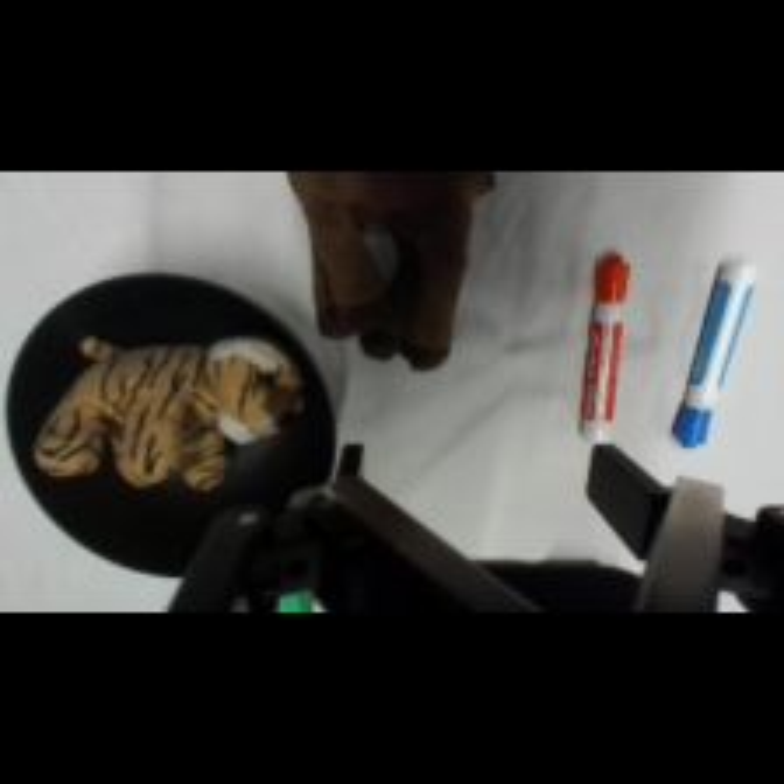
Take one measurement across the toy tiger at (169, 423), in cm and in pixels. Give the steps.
Actual size ≈ 7.2 cm
Opposite edges: (168, 473), (171, 347)
Apparent size = √((171 − 168)² + (473 − 347)²) = 126 px
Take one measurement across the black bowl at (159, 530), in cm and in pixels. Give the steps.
Actual size ≈ 16.8 cm
Opposite edges: (33, 496), (286, 332)
Apparent size = √((286 − 33)² + (496 − 332)²) = 302 px
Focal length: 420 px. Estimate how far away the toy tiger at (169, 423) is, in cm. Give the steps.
Depth = focal length × actual size / apparent size = 420 × 7.2 / 126 = 24.0 cm
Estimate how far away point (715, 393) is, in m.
0.294
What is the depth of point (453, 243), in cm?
22.6
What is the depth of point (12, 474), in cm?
29.5
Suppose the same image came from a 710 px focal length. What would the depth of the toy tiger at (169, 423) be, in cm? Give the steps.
Depth = focal length × actual size / apparent size = 710 × 7.2 / 126 = 40.6 cm
